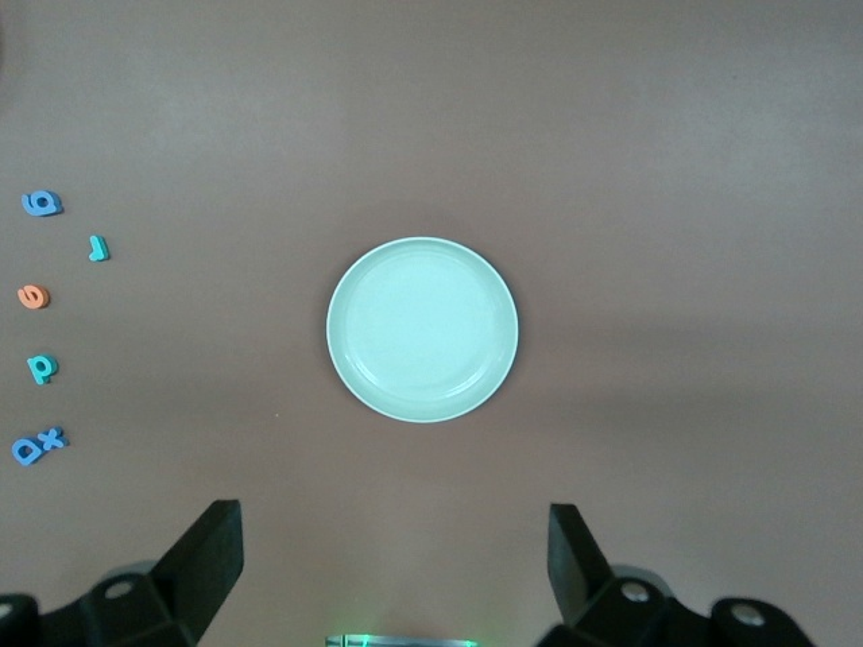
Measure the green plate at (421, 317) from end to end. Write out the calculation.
Actual span ≈ 19.7 cm
Edge pixels: (326, 330), (517, 330)
Span in the image = 517 - 326 = 191 px
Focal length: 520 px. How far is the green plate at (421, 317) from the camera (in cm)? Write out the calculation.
Distance = focal length · actual span / span in the image = 520 · 19.7 / 191 = 53.6 cm
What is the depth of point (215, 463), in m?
0.608
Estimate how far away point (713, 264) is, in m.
0.542
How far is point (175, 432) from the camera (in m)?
0.599
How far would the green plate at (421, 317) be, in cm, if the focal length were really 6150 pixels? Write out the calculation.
Distance = focal length · actual span / span in the image = 6150 · 19.7 / 191 = 634.3 cm
